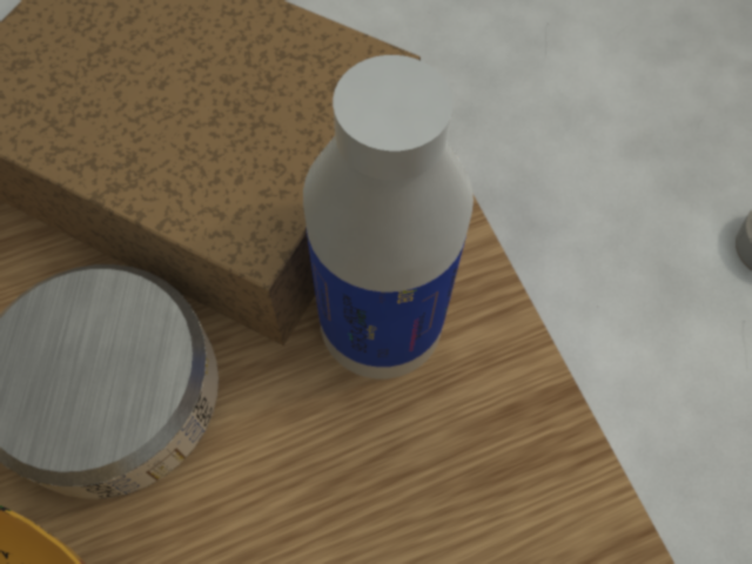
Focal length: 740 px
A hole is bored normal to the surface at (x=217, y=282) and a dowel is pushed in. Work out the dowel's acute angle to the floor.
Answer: Approx. 0 deg
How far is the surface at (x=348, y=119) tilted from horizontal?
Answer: Approx. 0 deg
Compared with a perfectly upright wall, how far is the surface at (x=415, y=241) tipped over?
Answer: Approx. 24 deg
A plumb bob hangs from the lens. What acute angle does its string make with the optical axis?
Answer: Approx. 25 deg
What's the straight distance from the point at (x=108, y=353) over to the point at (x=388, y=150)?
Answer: Approx. 14.7 centimetres
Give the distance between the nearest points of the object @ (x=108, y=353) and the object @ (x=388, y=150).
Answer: Approx. 4.4 centimetres
